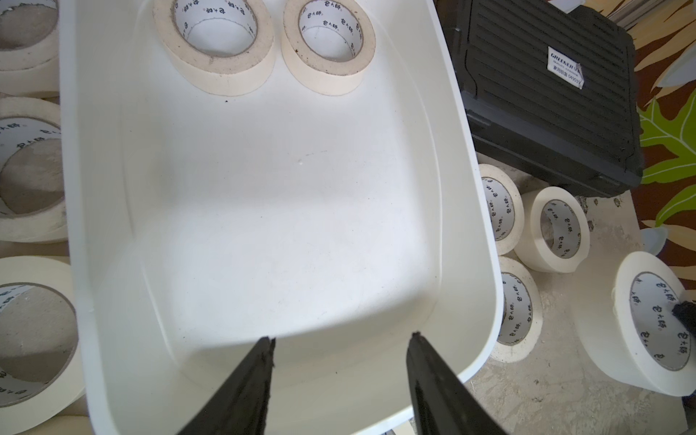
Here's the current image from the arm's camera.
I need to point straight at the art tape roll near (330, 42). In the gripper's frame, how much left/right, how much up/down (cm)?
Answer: 2.0 cm left, 13.2 cm up
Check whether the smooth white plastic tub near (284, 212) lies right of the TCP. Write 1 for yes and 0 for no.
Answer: 0
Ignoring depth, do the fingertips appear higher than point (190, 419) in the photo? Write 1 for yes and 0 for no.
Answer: 1
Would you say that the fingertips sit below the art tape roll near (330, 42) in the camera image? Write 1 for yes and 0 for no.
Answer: 1
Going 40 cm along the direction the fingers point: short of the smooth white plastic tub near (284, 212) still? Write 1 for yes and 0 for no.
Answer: 0
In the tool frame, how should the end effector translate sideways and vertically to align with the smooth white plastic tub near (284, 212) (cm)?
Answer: 6.9 cm left, 3.6 cm down
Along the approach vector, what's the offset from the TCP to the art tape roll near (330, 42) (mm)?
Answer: ~331 mm
